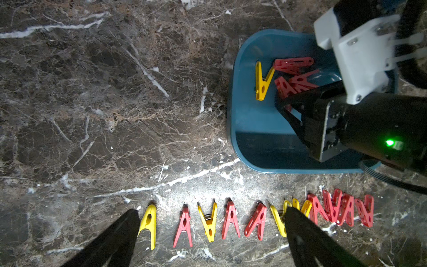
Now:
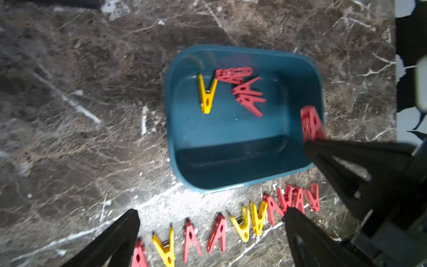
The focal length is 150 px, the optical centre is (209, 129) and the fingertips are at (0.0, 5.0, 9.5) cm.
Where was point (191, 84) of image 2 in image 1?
[249, 71]
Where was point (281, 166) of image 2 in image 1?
[330, 164]
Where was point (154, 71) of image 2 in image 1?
[217, 56]
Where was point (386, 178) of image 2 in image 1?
out of view
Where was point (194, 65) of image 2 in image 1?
[257, 51]
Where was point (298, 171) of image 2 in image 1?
[349, 173]
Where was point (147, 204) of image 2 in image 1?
[197, 176]
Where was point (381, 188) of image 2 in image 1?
out of view
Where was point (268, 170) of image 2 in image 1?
[315, 163]
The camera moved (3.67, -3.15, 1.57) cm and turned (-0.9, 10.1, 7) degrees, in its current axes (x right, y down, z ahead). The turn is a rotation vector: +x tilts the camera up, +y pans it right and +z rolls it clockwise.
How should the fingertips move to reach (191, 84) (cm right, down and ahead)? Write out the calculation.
Match in image 1: (249, 71)
Lens distortion: small
With the camera's turn undone = (249, 71) rotated by (0.9, -10.1, -7) degrees = (215, 67)
Disparity in x = 215 - 191 = 24 px
Pixels from centre = 215 - 209 = 6 px
Depth = (focal length * move right - pixels from centre * move ahead) / disparity = (150 * 3.67 - 6 * 1.57) / 24 = (550.5 - 9.42) / 24 = 541.08 / 24 = 22.5 cm
Right of the camera: about -2.7 cm
Down from the camera: about -6.3 cm
From the fingertips = (right, down, depth) - fingertips = (-2.7, -6.3, 22.5) - (0.0, 5.0, 9.5) = (-2.7, -11.3, 13.0) cm
Between the fingers? no
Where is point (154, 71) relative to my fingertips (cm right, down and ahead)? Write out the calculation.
Match in image 1: (217, 56)
Lens distortion: small
With the camera's turn undone = (217, 56) rotated by (0.9, -10.1, -7) degrees = (181, 53)
Disparity in x = 181 - 154 = 27 px
Pixels from centre = 181 - 209 = -28 px
Depth = (focal length * move right - pixels from centre * move ahead) / disparity = (150 * 3.67 - (-28) * 1.57) / 27 = (550.5 - (-43.96)) / 27 = 594.46 / 27 = 22.0 cm
Right of the camera: about -8.1 cm
Down from the camera: about -8.0 cm
From the fingertips = (right, down, depth) - fingertips = (-8.1, -8.0, 22.0) - (0.0, 5.0, 9.5) = (-8.1, -13.0, 12.5) cm
Between the fingers? no
